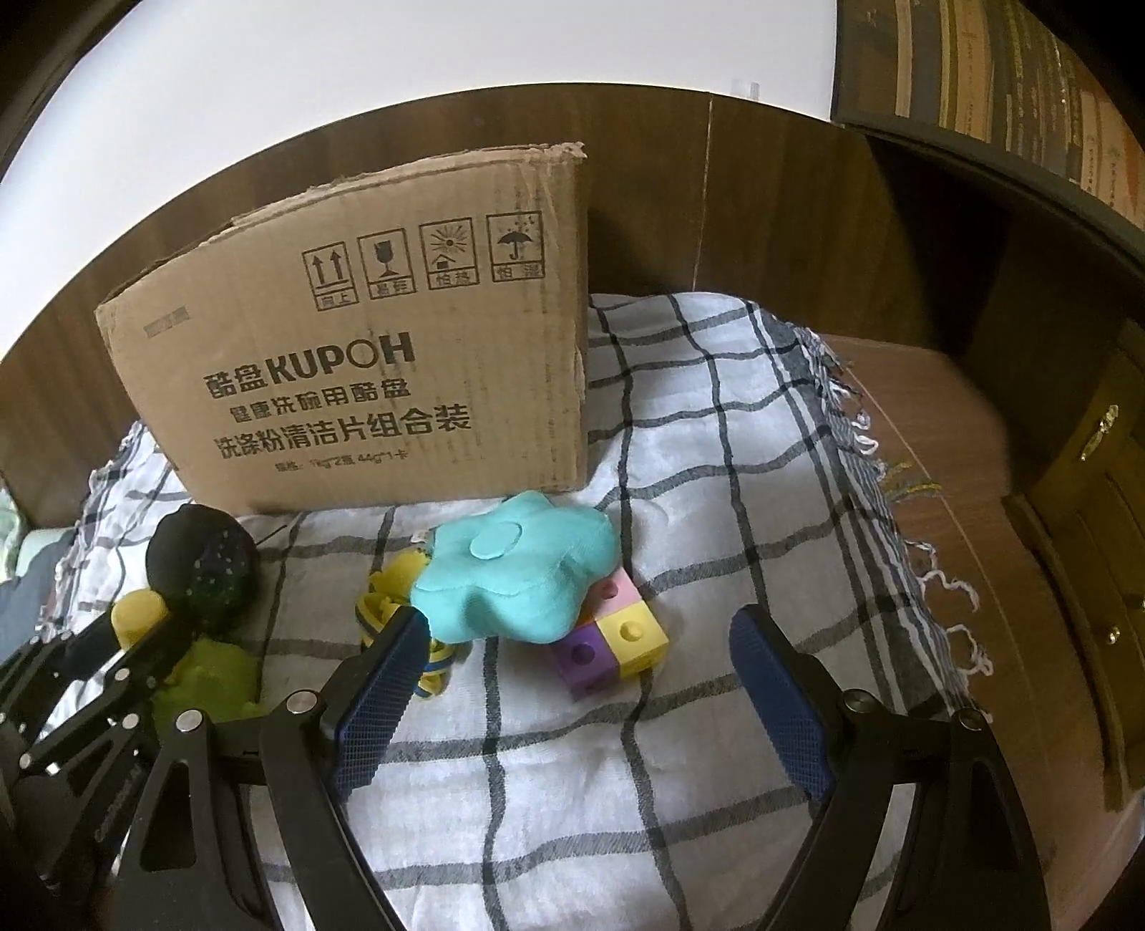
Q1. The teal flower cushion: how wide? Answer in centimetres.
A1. 7.0cm

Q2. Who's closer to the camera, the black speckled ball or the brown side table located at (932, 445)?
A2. the black speckled ball

